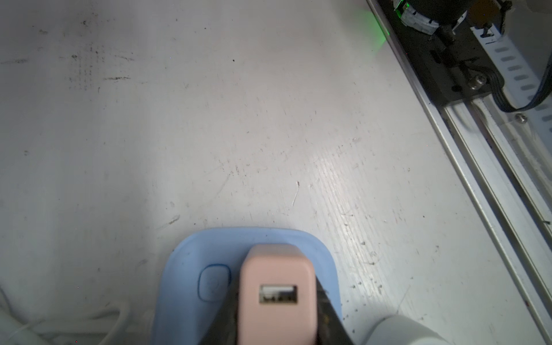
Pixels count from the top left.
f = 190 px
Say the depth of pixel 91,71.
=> 167 mm.
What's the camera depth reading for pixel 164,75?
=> I'd say 170 mm.
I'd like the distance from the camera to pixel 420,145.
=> Estimated at 169 mm.
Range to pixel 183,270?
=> It's 122 mm away.
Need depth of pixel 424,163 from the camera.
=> 164 mm.
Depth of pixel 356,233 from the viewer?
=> Its depth is about 145 mm.
